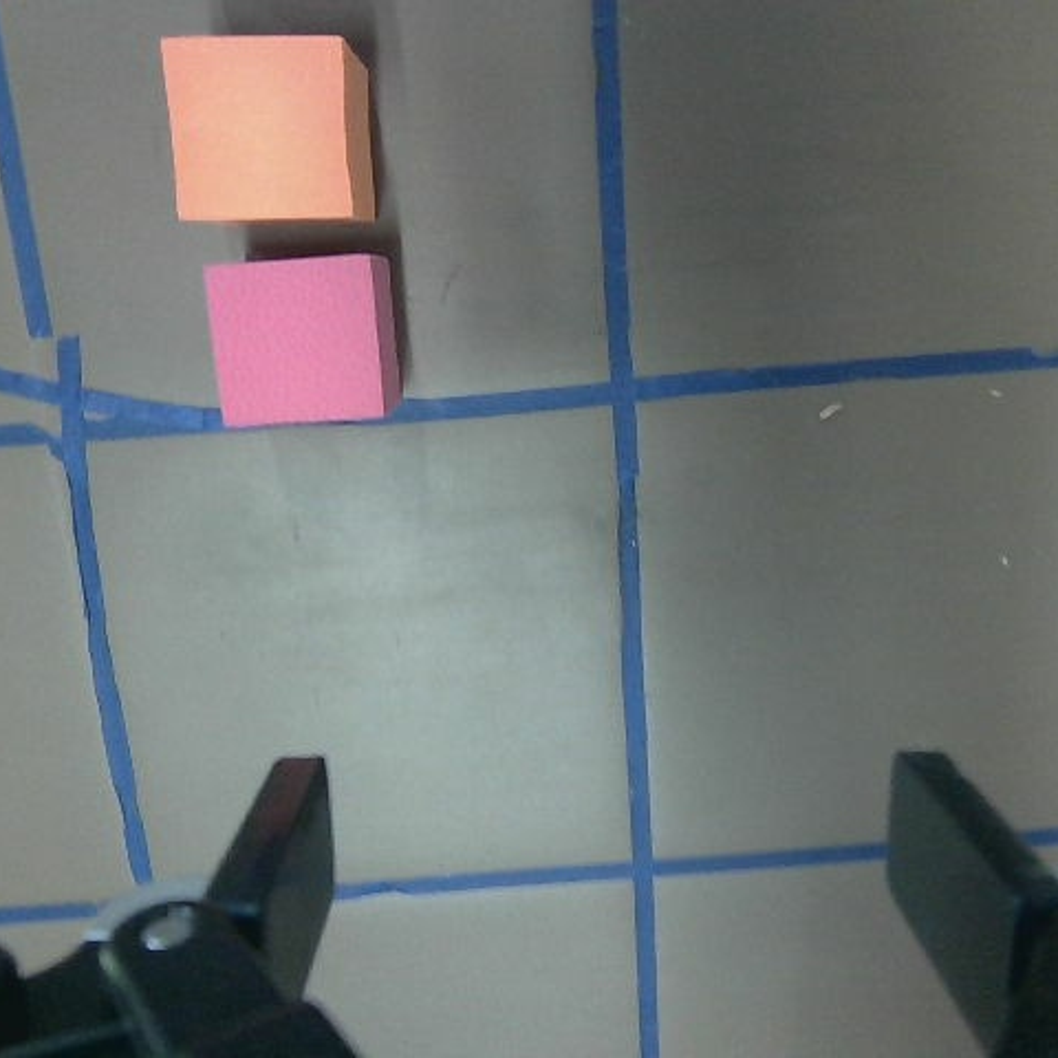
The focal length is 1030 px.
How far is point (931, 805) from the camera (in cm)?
12.9
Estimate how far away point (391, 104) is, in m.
0.407
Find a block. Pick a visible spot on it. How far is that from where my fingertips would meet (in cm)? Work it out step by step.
Where the fingertips would meet: pixel (612, 776), depth ≈ 15.9 cm
Block: pixel (267, 111), depth ≈ 36.2 cm
Forward = object depth − fingertip depth = 36.2 − 15.9 = 20.3 cm
Right of the fingertips ≈ -10.6 cm
Down from the fingertips ≈ -18.4 cm
Straight-line distance = √(forward² + right² + down²) = √(20.3² + (-10.6)² + (-18.4)²) = 29.4 cm
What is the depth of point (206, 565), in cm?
45.5
